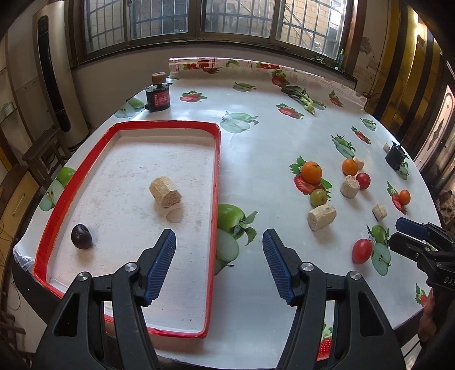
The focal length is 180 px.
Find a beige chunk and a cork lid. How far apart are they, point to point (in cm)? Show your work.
Beige chunk: pixel (165, 192), depth ≈ 19.2 cm
Cork lid: pixel (159, 78), depth ≈ 32.6 cm
Difference across the image ≈ 26.2 cm
Depth difference = 32.6 - 19.2 = 13.4 cm
Distance = sqrt(difference across the image^2 + depth difference^2) = sqrt(26.2^2 + 13.4^2) = 29.4 cm
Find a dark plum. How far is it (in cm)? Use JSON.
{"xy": [81, 240], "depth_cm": 14.3}
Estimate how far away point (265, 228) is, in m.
0.20
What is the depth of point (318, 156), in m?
0.30
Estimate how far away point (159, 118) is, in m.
0.36
